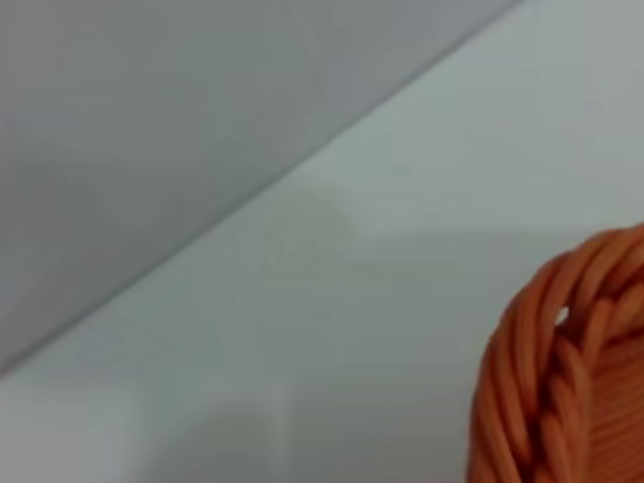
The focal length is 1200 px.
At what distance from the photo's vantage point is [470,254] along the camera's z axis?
0.953 ft

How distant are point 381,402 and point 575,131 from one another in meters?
0.082

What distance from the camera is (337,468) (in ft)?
0.902

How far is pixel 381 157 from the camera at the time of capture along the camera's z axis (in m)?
0.302

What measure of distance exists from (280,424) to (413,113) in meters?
0.085

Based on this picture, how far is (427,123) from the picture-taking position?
0.998ft

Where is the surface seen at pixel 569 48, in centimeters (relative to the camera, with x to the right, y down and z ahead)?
(6.1, -4.8, 30.9)

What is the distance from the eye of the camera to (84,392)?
11.23 inches

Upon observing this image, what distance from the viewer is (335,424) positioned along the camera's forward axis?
0.914ft

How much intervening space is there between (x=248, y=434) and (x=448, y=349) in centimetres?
5.0

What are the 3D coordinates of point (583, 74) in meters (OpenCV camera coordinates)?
(0.064, -0.041, 0.306)

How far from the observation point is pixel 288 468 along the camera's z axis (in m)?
0.276

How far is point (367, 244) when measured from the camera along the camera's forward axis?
0.294m

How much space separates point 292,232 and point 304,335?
0.087 ft

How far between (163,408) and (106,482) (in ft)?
0.070

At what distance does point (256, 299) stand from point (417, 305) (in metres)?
0.038

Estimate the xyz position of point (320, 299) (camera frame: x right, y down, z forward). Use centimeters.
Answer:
(0.0, 1.4, 29.0)

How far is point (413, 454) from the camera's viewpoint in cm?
27.5
